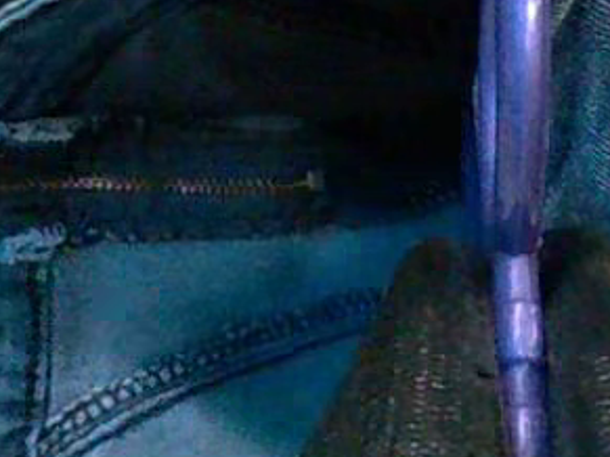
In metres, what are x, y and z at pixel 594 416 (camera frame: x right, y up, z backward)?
(0.022, -0.015, -0.064)

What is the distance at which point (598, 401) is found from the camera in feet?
0.212

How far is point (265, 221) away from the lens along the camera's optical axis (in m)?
0.208

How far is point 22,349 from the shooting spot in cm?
21.6

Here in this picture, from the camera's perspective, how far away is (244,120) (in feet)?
0.637

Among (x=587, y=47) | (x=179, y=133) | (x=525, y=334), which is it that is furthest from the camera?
(x=179, y=133)

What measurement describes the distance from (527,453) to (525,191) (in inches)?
1.02

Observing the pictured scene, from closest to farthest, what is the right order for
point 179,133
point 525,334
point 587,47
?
point 525,334 → point 587,47 → point 179,133

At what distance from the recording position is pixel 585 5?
0.103m

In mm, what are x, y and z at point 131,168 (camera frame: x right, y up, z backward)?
(-39, 14, -198)

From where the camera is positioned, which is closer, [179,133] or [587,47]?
[587,47]

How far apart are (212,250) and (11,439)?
0.222ft

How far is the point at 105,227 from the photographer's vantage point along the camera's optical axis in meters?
0.207

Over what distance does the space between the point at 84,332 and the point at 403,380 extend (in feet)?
0.529

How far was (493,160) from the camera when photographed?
84 mm

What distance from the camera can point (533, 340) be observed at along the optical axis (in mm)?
77

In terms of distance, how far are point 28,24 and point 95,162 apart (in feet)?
0.158

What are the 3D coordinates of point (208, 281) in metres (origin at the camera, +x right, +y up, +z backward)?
(-0.023, -0.013, -0.214)

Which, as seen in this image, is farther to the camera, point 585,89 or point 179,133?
point 179,133

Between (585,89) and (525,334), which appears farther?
(585,89)

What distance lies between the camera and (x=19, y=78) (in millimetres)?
172

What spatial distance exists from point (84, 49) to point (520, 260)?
0.355ft
